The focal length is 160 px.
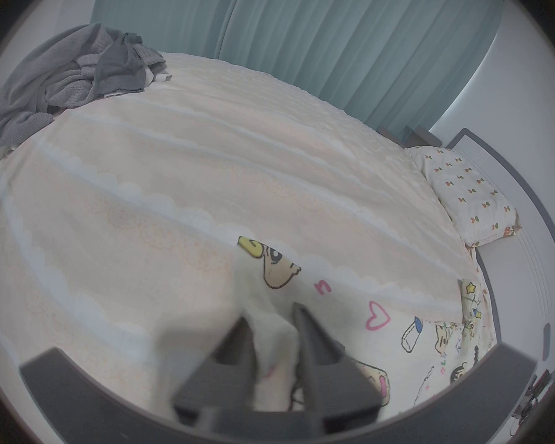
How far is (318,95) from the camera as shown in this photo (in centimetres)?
92.3

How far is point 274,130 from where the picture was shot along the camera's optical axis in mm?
211

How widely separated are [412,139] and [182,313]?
1570mm

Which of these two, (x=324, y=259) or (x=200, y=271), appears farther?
(x=324, y=259)

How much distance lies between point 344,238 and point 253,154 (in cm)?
11.9

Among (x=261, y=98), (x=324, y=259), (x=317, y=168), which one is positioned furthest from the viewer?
(x=261, y=98)

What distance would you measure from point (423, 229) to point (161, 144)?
40.9cm

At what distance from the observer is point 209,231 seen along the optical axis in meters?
0.093

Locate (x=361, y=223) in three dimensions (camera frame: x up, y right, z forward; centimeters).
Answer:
(-0.1, 8.7, 15.5)

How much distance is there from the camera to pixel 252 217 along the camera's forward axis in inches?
4.34

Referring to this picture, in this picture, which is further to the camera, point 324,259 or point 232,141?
point 232,141

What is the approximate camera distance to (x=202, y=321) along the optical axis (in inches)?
2.56

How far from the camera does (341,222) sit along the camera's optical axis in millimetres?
143

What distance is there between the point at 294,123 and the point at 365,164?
0.152 meters

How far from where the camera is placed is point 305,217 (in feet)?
0.425

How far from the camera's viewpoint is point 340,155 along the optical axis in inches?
9.48

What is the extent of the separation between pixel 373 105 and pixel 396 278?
1.331 meters

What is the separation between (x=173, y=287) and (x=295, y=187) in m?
0.122

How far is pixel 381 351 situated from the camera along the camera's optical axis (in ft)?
0.241

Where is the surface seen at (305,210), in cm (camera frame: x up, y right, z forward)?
(1.0, 2.3, 13.4)

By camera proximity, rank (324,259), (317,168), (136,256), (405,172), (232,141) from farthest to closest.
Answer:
(405,172), (317,168), (232,141), (324,259), (136,256)

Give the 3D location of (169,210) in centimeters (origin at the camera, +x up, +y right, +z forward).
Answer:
(0.7, -6.8, 9.0)

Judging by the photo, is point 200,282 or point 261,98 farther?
point 261,98
